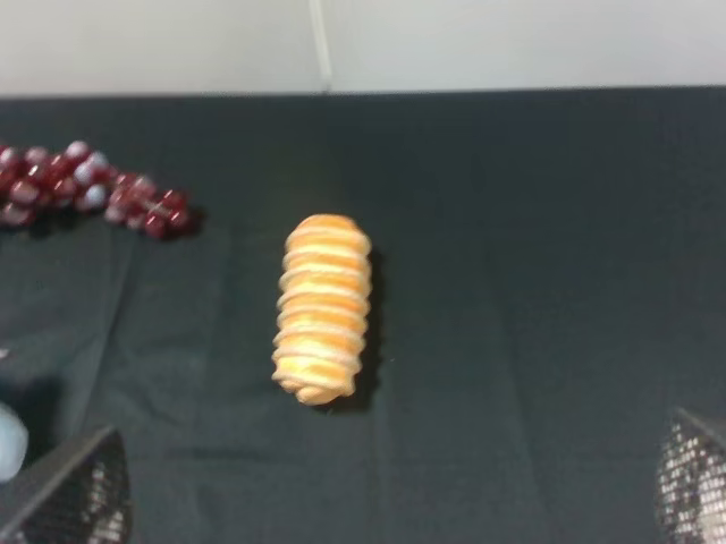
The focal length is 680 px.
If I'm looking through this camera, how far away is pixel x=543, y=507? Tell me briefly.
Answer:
About 0.418 m.
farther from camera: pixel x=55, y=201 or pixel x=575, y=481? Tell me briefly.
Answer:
Pixel x=55, y=201 is further.
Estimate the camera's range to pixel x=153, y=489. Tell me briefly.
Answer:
Maybe 0.441 m.
